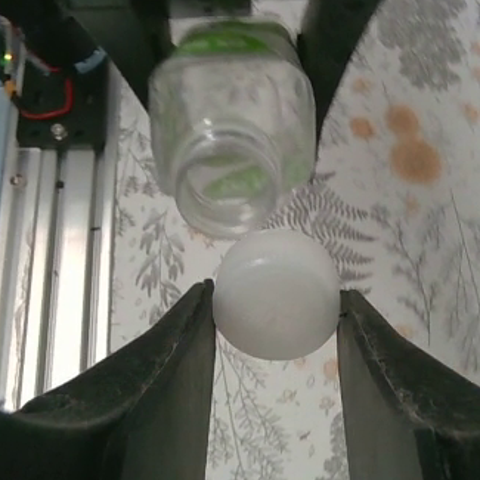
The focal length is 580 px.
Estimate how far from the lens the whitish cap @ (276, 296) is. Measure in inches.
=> Roughly 5.4 in from the viewpoint.
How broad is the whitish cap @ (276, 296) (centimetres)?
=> That'd be about 3.0 cm.
